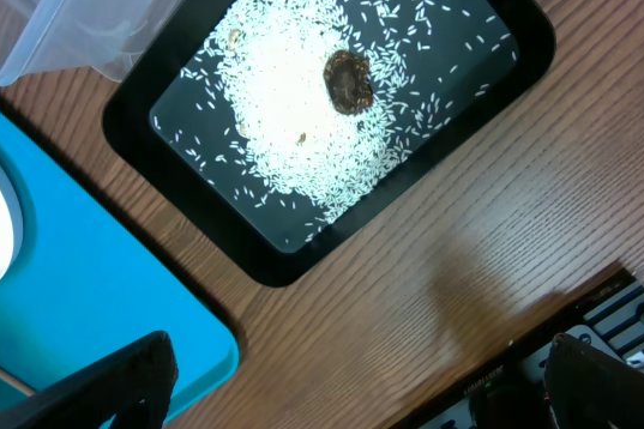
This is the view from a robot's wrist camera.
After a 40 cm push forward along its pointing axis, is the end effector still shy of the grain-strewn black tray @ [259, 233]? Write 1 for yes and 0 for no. 0
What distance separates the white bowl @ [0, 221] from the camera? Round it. About 35 cm.
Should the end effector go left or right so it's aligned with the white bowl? Left.
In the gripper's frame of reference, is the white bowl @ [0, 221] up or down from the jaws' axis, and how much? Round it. Down 8 cm.
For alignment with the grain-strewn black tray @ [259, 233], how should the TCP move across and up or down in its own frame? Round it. Left 9 cm and down 9 cm.
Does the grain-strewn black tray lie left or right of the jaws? Left.
